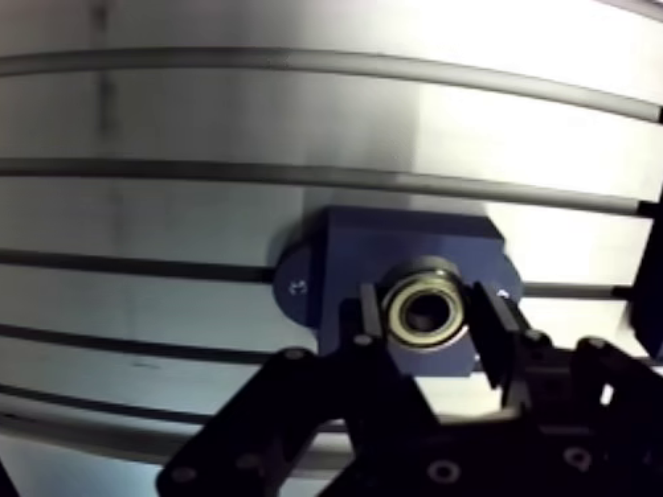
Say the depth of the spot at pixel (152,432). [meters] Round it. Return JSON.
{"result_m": 0.29}
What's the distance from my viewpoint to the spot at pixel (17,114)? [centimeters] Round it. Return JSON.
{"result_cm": 20}
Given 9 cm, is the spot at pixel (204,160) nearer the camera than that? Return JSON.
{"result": false}
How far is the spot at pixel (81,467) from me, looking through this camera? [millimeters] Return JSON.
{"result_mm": 284}
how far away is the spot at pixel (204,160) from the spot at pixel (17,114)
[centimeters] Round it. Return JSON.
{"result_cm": 10}
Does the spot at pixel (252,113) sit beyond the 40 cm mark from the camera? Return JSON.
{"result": false}
